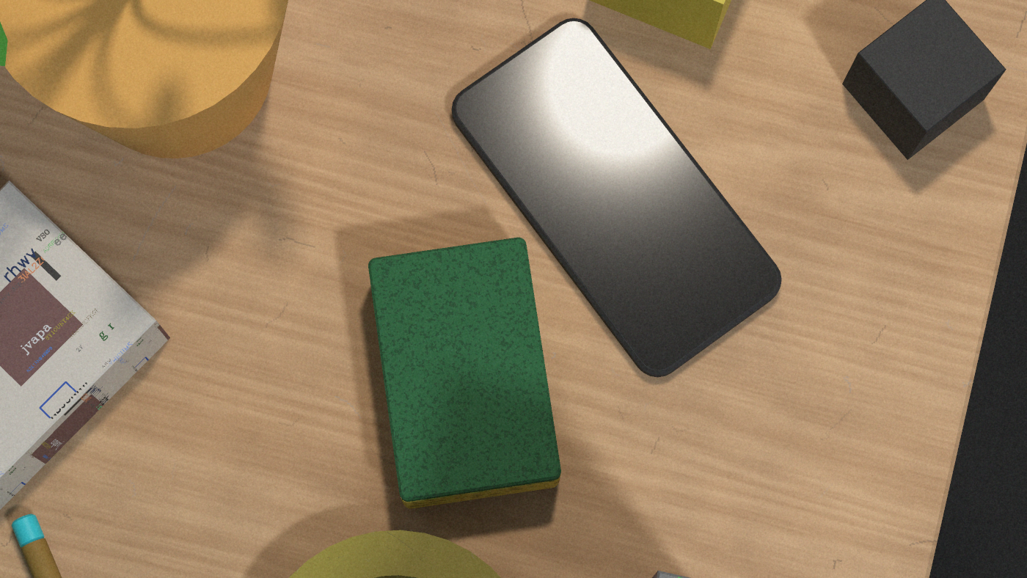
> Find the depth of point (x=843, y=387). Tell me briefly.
About 35.0 in.
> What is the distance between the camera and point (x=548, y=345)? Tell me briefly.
Approximately 35.1 in.
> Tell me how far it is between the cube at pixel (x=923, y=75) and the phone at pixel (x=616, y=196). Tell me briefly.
Estimated: 5.2 in.
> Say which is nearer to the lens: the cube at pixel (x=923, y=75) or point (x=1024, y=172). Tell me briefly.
Going with the cube at pixel (x=923, y=75).
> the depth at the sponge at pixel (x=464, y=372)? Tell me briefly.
About 33.7 in.
